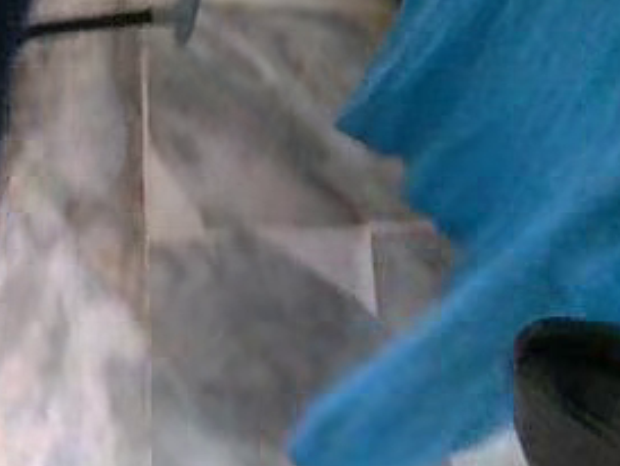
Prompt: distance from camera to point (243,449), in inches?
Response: approximately 30.4 inches

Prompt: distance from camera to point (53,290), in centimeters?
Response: approximately 75.4 centimeters

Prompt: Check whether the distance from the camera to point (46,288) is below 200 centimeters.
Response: yes

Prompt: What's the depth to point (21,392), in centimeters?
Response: approximately 69.7 centimeters

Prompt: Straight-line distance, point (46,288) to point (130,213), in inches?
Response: approximately 4.5 inches

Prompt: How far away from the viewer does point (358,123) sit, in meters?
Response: approximately 0.882 meters

